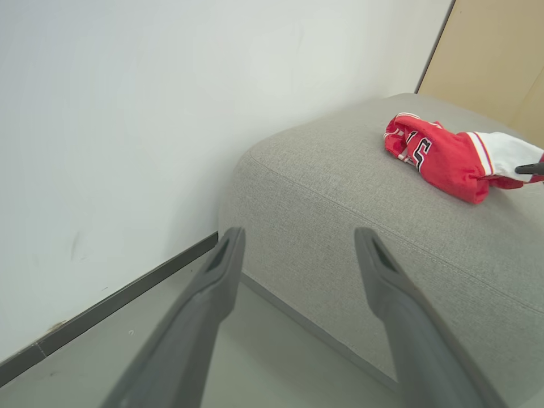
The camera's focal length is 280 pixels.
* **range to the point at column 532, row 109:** 1397 millimetres
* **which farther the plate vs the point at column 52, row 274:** not found
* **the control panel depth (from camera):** not in frame
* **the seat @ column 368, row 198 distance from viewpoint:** 386 millimetres
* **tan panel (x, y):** column 537, row 56
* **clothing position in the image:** column 447, row 158
